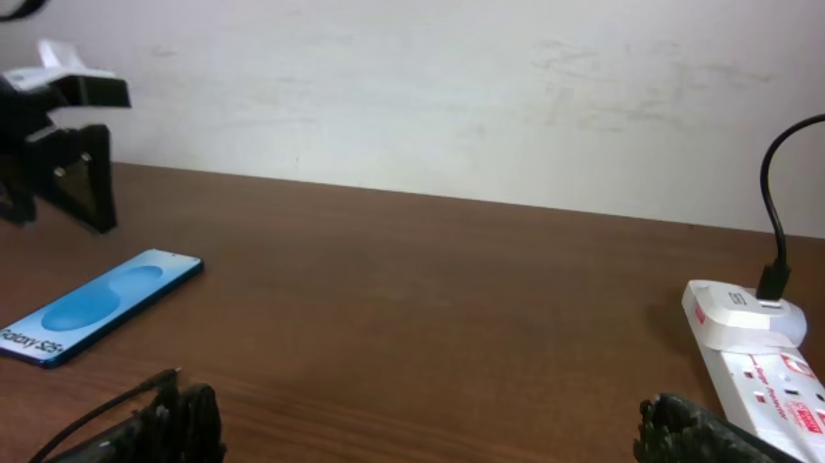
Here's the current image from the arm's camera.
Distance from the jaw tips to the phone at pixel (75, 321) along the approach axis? 23.6 cm.
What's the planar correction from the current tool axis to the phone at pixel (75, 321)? Left 30.4 cm, then down 14.0 cm.
